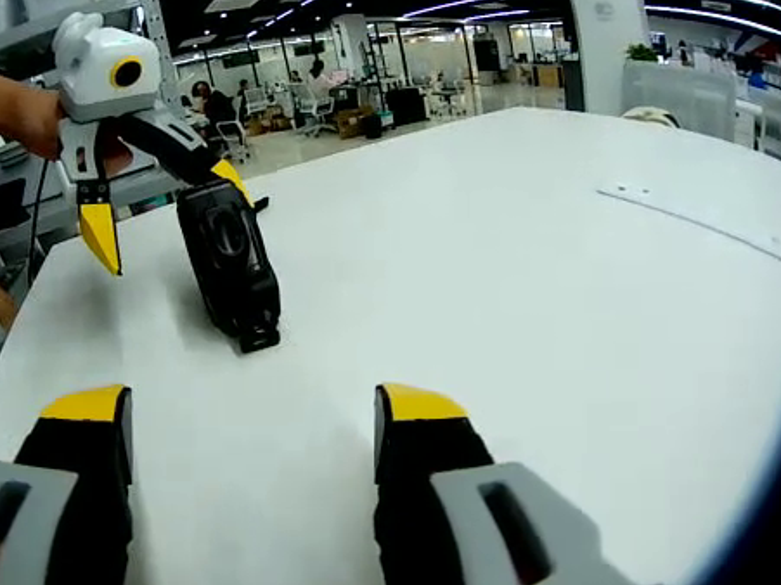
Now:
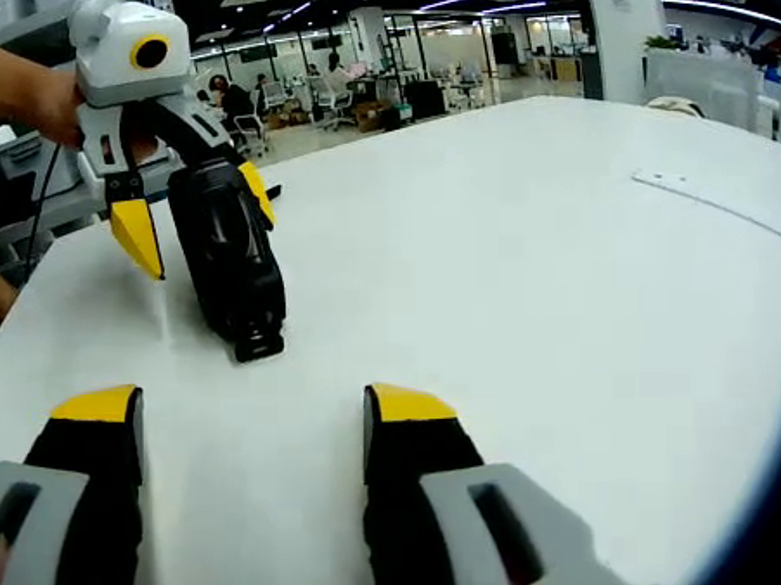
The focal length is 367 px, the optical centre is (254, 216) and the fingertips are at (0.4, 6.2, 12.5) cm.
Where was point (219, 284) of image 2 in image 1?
[224, 289]
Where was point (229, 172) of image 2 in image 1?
[231, 192]
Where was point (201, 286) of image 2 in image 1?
[207, 290]
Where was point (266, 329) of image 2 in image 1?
[265, 326]
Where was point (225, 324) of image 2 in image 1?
[232, 323]
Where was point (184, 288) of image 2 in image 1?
[189, 291]
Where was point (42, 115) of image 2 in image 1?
[27, 130]
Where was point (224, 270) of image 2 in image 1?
[227, 276]
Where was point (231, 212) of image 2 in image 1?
[235, 227]
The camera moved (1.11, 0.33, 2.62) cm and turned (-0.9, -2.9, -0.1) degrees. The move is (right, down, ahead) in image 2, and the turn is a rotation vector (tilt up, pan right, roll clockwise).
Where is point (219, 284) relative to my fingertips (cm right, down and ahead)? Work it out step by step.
In image 1: (224, 289)
Lens distortion: small
Corrected for the turn = (224, 289) rotated by (0.9, 2.9, 0.1) degrees = (243, 283)
Shift in x = 243 − 219 = 24 px
Pixels from centre = 243 − 254 = -11 px
Depth = (focal length × move right − pixels from centre × move ahead) ÷ shift = (367 × 1.11 − (-11) × 2.62) ÷ 24 = (407.37 − (-28.82)) ÷ 24 = 436.19 ÷ 24 = 18.2 cm
Right of the camera = (x − centre x) × depth ÷ focal length = (219 − 254) × 18.2 ÷ 367 = -1.7 cm
Down from the camera = (y − centre y) × depth ÷ focal length = (284 − 216) × 18.2 ÷ 367 = 3.4 cm
Offset = (right, down, depth) − fingertips = (-1.7, 3.4, 18.2) − (0.4, 6.2, 12.5) = (-2.1, -2.8, 5.7) cm
Between the fingers? no
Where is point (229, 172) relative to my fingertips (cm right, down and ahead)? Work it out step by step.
In image 1: (231, 192)
Lens distortion: small
Corrected for the turn = (231, 192) rotated by (0.9, 2.9, 0.1) degrees = (250, 186)
Shift in x = 250 − 229 = 21 px
Pixels from centre = 250 − 254 = -4 px
Depth = (focal length × move right − pixels from centre × move ahead) ÷ shift = (367 × 1.11 − (-4) × 2.62) ÷ 21 = (407.37 − (-10.48)) ÷ 21 = 417.85 ÷ 21 = 19.9 cm
Right of the camera = (x − centre x) × depth ÷ focal length = (229 − 254) × 19.9 ÷ 367 = -1.4 cm
Down from the camera = (y − centre y) × depth ÷ focal length = (172 − 216) × 19.9 ÷ 367 = -2.4 cm
Offset = (right, down, depth) − fingertips = (-1.4, -2.4, 19.9) − (0.4, 6.2, 12.5) = (-1.8, -8.6, 7.4) cm
Between the fingers? no
